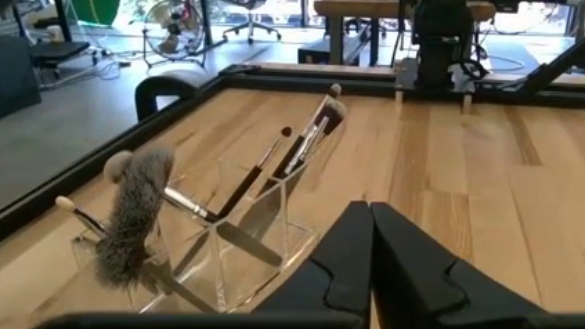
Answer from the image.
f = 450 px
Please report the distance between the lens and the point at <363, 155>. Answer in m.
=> 0.537 m
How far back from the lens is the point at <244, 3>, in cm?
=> 402.2 cm
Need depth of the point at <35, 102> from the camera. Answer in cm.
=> 336.8 cm
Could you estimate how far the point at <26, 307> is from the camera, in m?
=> 0.342 m
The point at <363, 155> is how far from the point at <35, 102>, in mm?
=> 3458 mm
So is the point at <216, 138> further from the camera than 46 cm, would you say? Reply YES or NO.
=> YES
